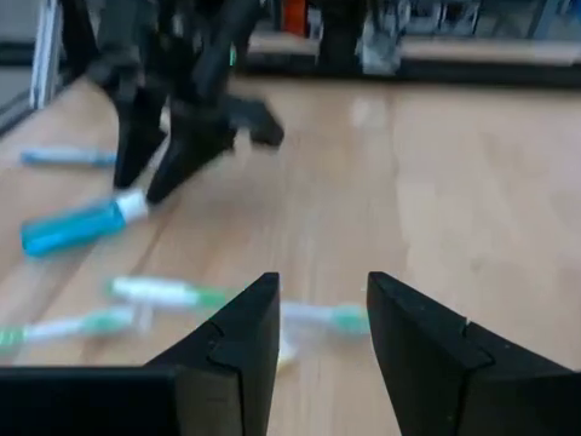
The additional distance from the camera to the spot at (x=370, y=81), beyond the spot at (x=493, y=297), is 0.26 m.
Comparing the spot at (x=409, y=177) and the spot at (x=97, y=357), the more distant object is the spot at (x=409, y=177).
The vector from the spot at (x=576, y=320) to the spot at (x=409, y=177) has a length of 0.17 m.
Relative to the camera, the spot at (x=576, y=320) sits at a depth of 0.25 m.
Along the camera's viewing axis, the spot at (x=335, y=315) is 0.24 m out.
